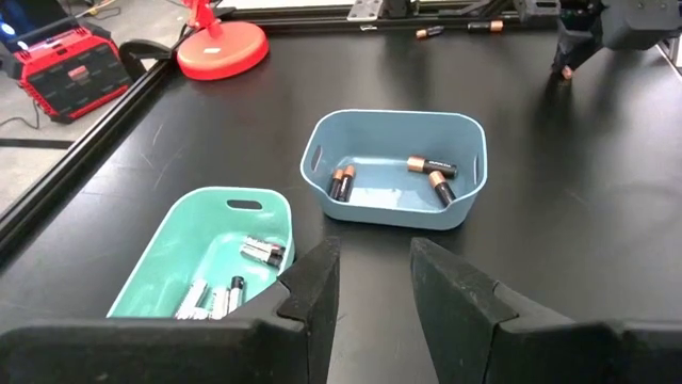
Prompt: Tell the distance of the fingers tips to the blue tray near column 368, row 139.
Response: Close to 26.6 cm.

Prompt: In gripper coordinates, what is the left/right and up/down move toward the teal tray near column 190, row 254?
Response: Aligning the claw with the teal tray near column 190, row 254 in the end effector's frame takes 14.7 cm to the left and 9.8 cm down.

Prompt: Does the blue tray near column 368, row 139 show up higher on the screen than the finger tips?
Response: Yes.

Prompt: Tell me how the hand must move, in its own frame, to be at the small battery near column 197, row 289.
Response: Go 13.4 cm to the left, 11.8 cm down and 14.9 cm forward.

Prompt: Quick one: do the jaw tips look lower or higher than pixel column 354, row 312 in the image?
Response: The jaw tips are higher in the image.

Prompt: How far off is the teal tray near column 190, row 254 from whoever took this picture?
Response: It's roughly 30.5 cm from the lens.

